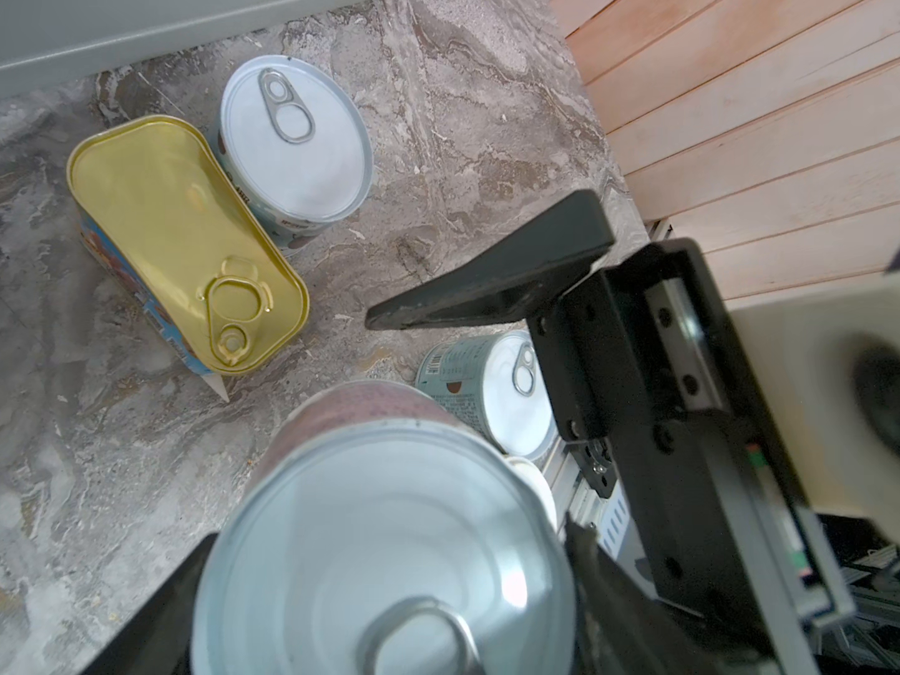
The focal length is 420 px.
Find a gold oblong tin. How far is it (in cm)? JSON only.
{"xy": [148, 182], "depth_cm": 16.6}
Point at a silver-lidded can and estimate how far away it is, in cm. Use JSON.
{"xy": [294, 145], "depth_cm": 19.4}
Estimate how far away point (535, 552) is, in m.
0.086
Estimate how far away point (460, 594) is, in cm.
8.6
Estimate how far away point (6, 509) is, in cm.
16.2
